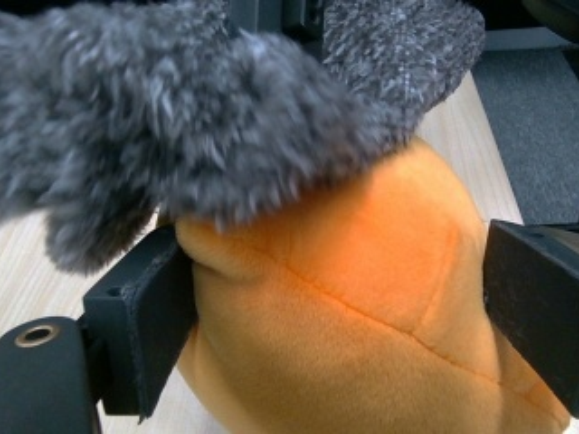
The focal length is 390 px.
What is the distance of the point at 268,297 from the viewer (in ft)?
0.264

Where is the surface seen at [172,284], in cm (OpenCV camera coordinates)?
(-2.3, 1.3, 7.8)

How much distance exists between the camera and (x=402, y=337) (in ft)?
0.265

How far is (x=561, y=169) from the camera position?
3.214 feet

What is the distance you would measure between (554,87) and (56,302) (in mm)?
1386

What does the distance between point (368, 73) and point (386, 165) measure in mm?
28

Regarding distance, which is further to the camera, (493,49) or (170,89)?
(493,49)

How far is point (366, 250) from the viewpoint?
8.2 centimetres

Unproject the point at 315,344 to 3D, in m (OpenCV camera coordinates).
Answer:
(0.005, 0.026, 0.080)

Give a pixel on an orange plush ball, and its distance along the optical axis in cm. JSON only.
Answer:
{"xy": [350, 317], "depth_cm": 8.0}

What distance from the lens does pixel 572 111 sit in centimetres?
108.3

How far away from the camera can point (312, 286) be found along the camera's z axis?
8.1 cm

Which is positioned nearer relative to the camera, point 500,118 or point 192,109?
point 192,109

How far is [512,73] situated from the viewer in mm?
1235

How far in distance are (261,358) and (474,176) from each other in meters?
0.195

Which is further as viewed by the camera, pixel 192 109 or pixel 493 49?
pixel 493 49

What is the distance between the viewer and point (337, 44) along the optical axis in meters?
0.108

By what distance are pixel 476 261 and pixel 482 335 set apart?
1.7cm

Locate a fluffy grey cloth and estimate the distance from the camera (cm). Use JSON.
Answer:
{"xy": [178, 118], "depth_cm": 7.2}
